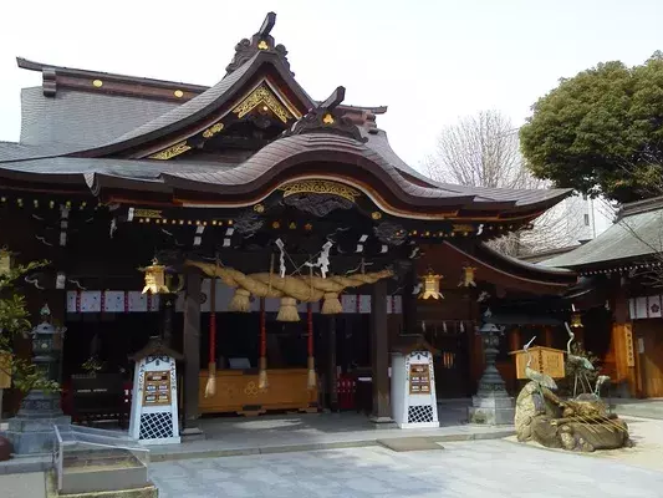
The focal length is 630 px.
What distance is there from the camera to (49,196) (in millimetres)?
10770

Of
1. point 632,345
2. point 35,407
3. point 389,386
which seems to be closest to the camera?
point 35,407

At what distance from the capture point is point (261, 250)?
11.5m

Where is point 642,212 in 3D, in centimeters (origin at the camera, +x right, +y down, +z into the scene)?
(997, -118, 2026)

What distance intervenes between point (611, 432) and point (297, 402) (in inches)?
261

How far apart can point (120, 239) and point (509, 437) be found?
313 inches

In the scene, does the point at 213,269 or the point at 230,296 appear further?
the point at 230,296

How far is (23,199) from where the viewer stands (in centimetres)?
1085

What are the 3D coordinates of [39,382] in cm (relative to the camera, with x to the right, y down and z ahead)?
(-414, 189, 896)

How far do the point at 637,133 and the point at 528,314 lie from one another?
1291 centimetres

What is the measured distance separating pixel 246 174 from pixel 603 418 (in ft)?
23.0

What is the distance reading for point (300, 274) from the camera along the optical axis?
1179 cm

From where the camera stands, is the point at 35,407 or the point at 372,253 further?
the point at 372,253

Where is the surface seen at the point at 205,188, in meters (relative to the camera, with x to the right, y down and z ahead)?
(-1.90, -0.91, 9.56)

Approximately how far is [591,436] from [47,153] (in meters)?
11.6

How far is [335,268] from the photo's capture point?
12000mm

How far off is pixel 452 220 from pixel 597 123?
1799cm

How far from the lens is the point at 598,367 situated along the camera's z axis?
17258mm

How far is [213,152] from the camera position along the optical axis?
1387 cm

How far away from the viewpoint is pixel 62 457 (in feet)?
21.2

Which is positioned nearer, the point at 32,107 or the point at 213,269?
the point at 213,269

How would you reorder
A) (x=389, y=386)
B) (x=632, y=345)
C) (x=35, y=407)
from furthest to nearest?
(x=632, y=345) → (x=389, y=386) → (x=35, y=407)

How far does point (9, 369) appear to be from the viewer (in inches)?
358
